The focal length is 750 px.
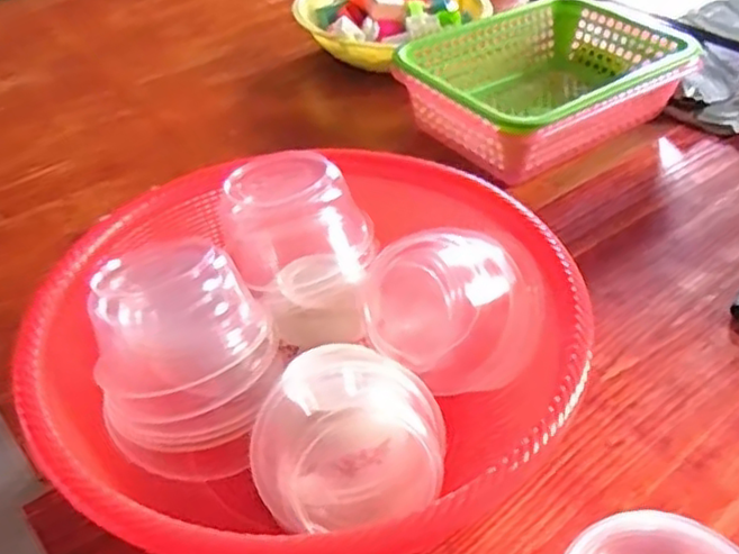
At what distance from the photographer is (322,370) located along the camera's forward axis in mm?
460

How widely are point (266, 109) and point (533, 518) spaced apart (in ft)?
2.11

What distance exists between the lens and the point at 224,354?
48.2cm

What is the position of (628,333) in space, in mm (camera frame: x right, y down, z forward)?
(216, 47, 613)

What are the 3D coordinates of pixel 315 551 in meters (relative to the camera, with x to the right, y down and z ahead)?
(-0.026, 0.131, 0.358)

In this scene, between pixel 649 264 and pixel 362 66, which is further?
pixel 362 66

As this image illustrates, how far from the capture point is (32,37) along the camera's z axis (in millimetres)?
1098

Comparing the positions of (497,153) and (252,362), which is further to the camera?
(497,153)

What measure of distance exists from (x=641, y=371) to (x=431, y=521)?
0.959 feet

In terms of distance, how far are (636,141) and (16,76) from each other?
0.79 m

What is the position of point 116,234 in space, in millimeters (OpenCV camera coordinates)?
(-184, -31, 560)

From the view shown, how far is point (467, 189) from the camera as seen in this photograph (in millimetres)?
582

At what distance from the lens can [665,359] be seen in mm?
591

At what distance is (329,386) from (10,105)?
0.70 meters

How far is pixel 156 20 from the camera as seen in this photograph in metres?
1.14

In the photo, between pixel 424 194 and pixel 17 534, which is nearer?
pixel 424 194

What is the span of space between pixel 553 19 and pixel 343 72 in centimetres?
27.7

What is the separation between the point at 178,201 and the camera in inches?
22.93

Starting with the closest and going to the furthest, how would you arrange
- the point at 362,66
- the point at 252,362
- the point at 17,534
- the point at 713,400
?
the point at 252,362 → the point at 713,400 → the point at 362,66 → the point at 17,534

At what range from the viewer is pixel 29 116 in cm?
92.3

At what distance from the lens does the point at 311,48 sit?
1.04 m

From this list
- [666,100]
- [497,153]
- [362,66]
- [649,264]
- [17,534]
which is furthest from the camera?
[17,534]

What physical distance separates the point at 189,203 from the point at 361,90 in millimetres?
439
